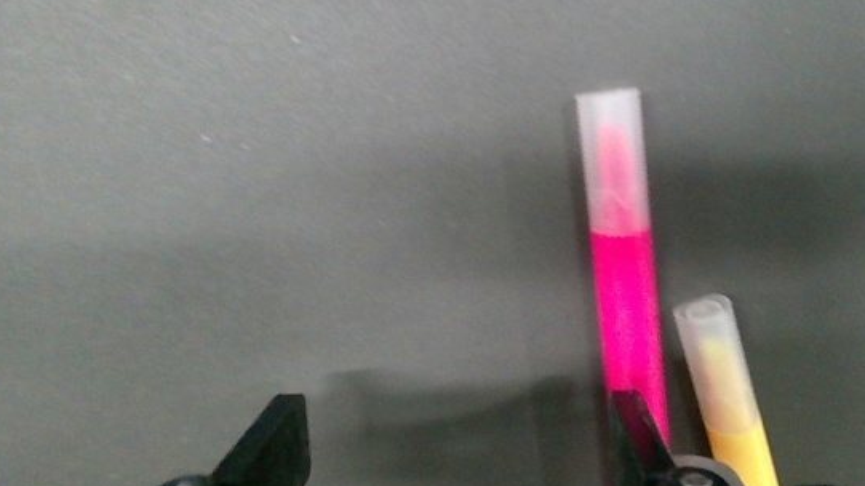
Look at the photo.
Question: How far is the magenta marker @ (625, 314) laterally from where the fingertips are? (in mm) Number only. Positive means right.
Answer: +43

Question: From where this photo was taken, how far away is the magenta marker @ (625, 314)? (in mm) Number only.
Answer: 160

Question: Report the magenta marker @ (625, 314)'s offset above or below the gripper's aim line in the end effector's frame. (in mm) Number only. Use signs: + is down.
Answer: -35

